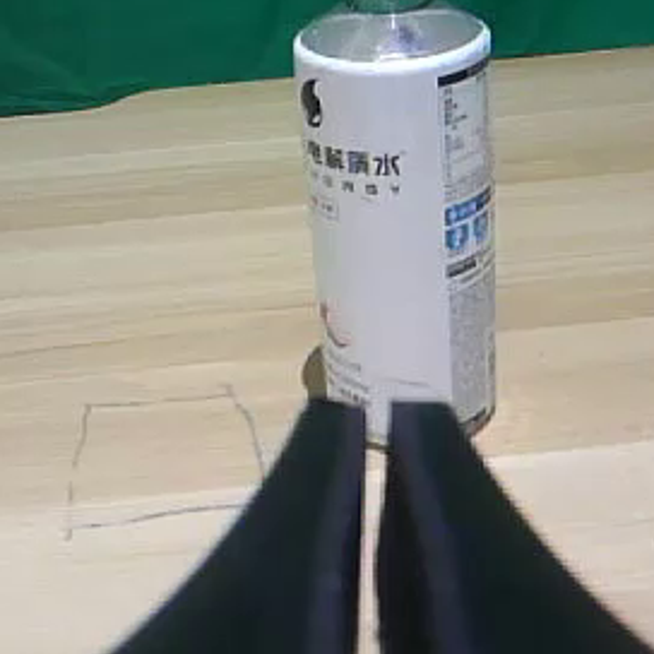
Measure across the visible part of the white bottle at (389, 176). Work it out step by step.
True size ≈ 6.2 cm
Edge pixels: (309, 179), (492, 174)
Size in the image = √((492 − 309)² + (179 − 174)²) = 183 px
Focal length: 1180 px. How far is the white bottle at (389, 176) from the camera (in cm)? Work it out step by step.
Distance = focal length × true size / size in the image = 1180 × 6.2 / 183 = 40.0 cm
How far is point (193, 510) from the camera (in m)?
0.414
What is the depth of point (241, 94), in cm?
76.8
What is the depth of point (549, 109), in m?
0.718
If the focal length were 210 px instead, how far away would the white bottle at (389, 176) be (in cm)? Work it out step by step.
Distance = focal length × true size / size in the image = 210 × 6.2 / 183 = 7.1 cm
